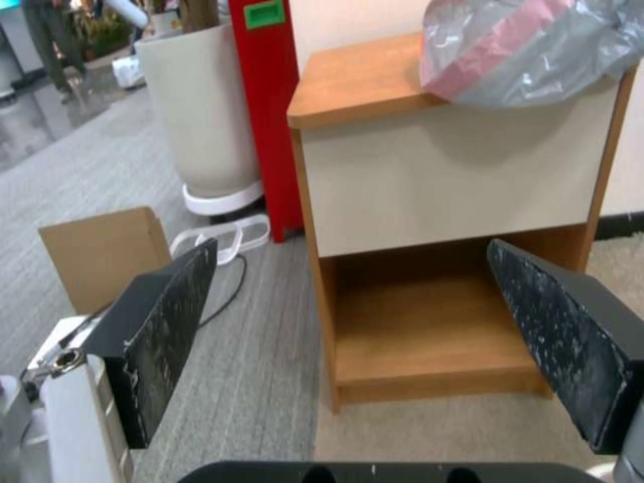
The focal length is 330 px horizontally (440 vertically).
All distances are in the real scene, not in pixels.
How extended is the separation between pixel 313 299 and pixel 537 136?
0.580 metres

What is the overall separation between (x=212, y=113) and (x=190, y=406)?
63.0cm

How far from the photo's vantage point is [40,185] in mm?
1833

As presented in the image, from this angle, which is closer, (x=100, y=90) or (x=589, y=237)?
(x=589, y=237)

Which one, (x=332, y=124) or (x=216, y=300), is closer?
(x=332, y=124)

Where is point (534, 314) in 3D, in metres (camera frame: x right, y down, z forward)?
(0.064, 0.017, 0.098)

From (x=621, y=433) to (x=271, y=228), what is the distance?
39.45 inches

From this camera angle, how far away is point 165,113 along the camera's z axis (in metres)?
1.007

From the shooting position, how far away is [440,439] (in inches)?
21.81

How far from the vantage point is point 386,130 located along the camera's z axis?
39.3 centimetres

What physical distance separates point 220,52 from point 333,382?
757 mm

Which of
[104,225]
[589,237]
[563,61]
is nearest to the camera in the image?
[563,61]

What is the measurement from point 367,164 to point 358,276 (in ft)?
1.250

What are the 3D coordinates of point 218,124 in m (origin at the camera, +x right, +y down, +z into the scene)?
(-0.318, -0.267, 1.002)

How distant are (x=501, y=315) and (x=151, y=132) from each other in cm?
231.2

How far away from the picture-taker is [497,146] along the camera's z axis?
0.395m

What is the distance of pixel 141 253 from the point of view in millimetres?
876

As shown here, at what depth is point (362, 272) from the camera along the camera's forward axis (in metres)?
0.780

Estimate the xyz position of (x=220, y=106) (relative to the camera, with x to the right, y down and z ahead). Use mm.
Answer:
(-307, -302, 986)

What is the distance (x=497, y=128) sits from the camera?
38.5 centimetres

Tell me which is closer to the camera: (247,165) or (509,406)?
(509,406)

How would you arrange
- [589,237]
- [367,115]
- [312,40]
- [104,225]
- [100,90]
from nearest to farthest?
[367,115]
[589,237]
[312,40]
[104,225]
[100,90]

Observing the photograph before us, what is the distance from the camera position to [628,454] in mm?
72
